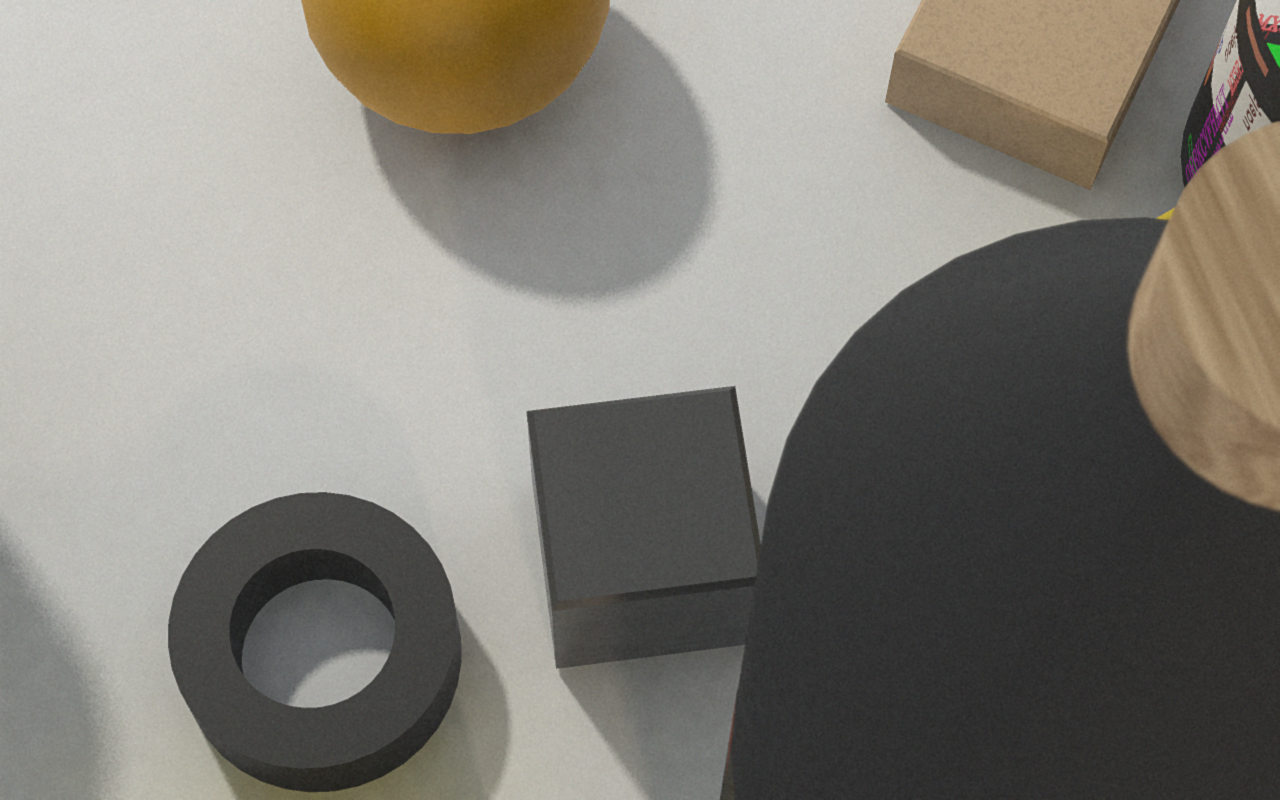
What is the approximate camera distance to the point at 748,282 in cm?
55.9

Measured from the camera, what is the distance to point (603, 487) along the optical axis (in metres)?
0.50

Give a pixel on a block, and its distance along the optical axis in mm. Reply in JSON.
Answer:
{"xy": [644, 525], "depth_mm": 495}

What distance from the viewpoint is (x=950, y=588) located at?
0.26 m

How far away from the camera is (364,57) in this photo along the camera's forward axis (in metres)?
0.53

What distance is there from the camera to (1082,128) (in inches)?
21.55

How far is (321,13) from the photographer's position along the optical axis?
534 mm

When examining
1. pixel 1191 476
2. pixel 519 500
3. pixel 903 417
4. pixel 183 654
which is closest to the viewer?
pixel 1191 476

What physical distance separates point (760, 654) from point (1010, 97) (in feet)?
0.91

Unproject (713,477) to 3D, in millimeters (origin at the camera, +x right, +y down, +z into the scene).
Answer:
(14, 15, 499)

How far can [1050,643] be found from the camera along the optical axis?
25.1cm

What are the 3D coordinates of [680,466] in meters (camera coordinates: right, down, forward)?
(0.008, 0.013, 0.500)

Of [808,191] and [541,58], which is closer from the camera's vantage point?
[541,58]

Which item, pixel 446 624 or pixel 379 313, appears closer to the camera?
pixel 446 624

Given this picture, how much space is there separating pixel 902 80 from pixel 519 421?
11.0cm

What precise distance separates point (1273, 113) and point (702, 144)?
12.7 cm

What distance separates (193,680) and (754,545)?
0.363 ft

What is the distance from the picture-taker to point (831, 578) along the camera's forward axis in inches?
10.90
